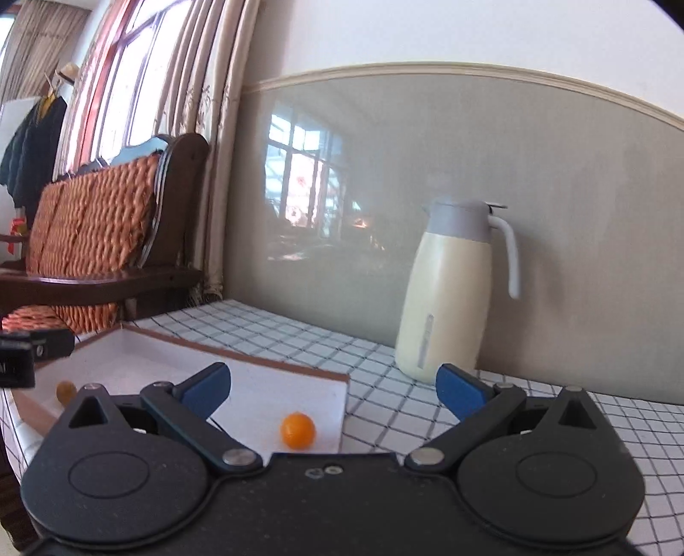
Question: Is the spot at (319, 209) located more distant from the camera compared to the spot at (112, 419)? Answer yes or no.
Answer: yes

Question: Camera distance of the spot at (311, 351)? Answer in millimetres. Leave out the unit.
Answer: 527

Question: how far away is the spot at (129, 56) from the camera in this shot
Answer in millimetres. Leave out the unit.
Answer: 1311

Question: Distance from camera: which is greater, the spot at (458, 388) or the spot at (145, 235)?
Answer: spot at (145, 235)

Question: Does the spot at (137, 235) fall at a range of less than 300 mm from the camera? Answer yes or no.
Answer: no

